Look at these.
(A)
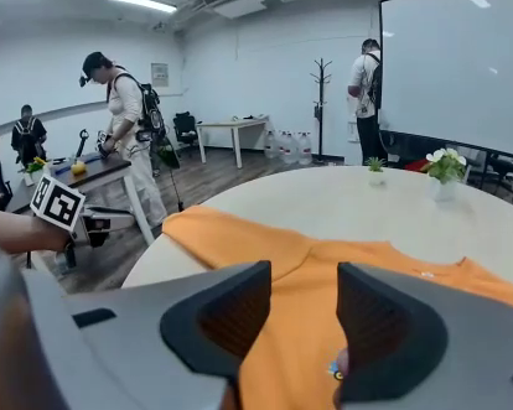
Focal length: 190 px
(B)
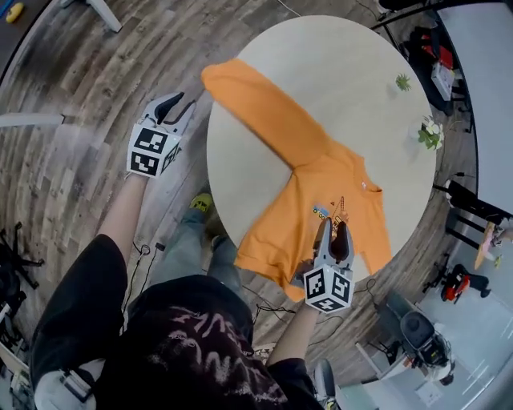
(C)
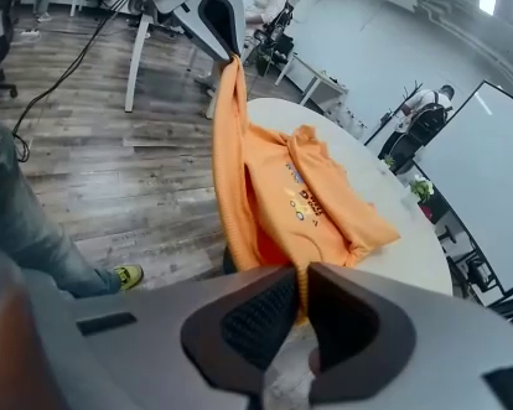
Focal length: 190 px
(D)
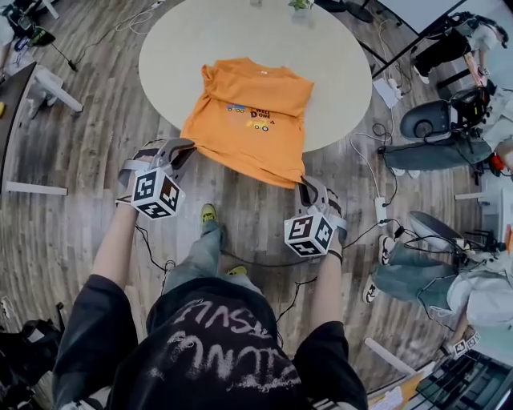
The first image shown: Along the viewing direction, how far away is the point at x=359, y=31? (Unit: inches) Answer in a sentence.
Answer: The point at x=359, y=31 lies at roughly 70.3 in from the camera.
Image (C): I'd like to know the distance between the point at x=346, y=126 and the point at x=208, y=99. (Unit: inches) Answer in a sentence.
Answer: A string stretched from the point at x=346, y=126 to the point at x=208, y=99 would measure 98.6 in.
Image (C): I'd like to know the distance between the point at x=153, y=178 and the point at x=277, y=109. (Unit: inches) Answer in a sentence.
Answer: A straight line from the point at x=153, y=178 to the point at x=277, y=109 would be 34.6 in long.
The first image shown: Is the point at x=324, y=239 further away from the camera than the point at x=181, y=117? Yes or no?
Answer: no
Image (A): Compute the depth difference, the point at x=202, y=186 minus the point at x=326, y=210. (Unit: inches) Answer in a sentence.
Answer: The difference in camera distance, the point at x=202, y=186 minus the point at x=326, y=210, is 86.3 in.
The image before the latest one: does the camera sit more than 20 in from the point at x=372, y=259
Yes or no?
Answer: no
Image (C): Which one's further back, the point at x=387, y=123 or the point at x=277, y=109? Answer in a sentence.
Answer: Of the point at x=387, y=123 and the point at x=277, y=109, the camera is farther from the point at x=387, y=123.
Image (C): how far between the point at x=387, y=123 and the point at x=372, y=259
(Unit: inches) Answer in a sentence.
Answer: In the real scene, the point at x=387, y=123 and the point at x=372, y=259 are separated by 129.6 in, point to point.
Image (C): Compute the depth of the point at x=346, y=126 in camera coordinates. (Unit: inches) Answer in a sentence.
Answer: In camera coordinates, the point at x=346, y=126 has a depth of 118.1 in.
